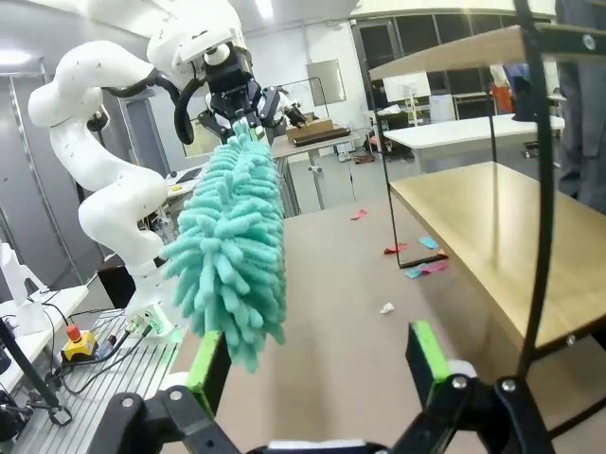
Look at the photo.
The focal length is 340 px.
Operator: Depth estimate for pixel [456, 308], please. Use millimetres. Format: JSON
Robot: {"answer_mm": 462}
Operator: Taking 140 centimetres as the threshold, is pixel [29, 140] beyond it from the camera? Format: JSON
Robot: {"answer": true}
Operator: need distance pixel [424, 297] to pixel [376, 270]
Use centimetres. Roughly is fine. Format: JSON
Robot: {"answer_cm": 13}
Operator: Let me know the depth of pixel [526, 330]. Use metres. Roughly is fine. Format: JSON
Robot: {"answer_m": 0.17}
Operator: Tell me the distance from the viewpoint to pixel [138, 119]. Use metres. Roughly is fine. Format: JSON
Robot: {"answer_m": 5.08}
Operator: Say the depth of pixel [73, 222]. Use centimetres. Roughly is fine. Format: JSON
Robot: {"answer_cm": 357}
